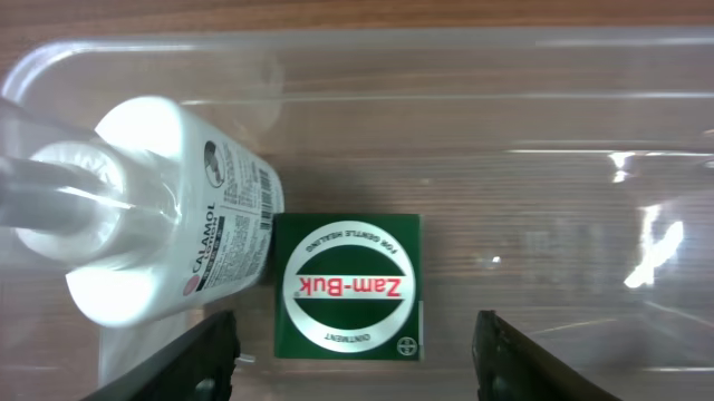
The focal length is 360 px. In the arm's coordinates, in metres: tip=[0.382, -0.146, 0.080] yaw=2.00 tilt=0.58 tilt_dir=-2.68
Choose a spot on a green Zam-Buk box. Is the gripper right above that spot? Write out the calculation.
Green Zam-Buk box: at (348, 255)
Where the gripper would land: (357, 298)
Gap right in the image ≈ -0.004 m
Gap up in the image ≈ 0.018 m
Image right, in the arm's axes = (cos(yaw), sin(yaw)) = (cos(2.00), sin(2.00)) = (-0.416, 0.909)
Image up, in the arm's axes = (-sin(yaw), cos(yaw)) = (-0.909, -0.416)
Move = gap right · image right + gap up · image up = -0.004 · (-0.416, 0.909) + 0.018 · (-0.909, -0.416) = (-0.015, -0.011) m
New position = tip + move = (0.382, -0.146) + (-0.015, -0.011) = (0.367, -0.157) m
Length of the move = √((-0.015)² + (-0.011)²) = 0.019 m
Lined up (within 0.02 m)? 0.019 < 0.02, so yes
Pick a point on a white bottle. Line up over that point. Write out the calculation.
White bottle: at (152, 204)
Where the gripper would land: (357, 298)
Gap right in the image ≈ -0.046 m
Gap up in the image ≈ 0.031 m
Image right, in the arm's axes = (cos(yaw), sin(yaw)) = (cos(2.00), sin(2.00)) = (-0.416, 0.909)
Image up, in the arm's axes = (-sin(yaw), cos(yaw)) = (-0.909, -0.416)
Move = gap right · image right + gap up · image up = -0.046 · (-0.416, 0.909) + 0.031 · (-0.909, -0.416) = (-0.009, -0.055) m
New position = tip + move = (0.382, -0.146) + (-0.009, -0.055) = (0.373, -0.201) m
Length of the move = √((-0.009)² + (-0.055)²) = 0.056 m
Lined up already (within 0.02 m)? 0.056 ≥ 0.02, so no
